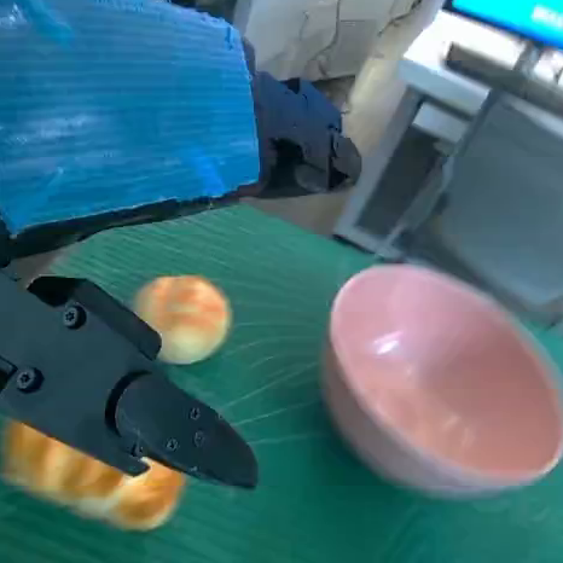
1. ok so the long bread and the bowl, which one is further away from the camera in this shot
the bowl
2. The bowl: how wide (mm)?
176 mm
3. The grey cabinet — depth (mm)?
982 mm
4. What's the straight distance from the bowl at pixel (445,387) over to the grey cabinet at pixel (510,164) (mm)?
729 mm
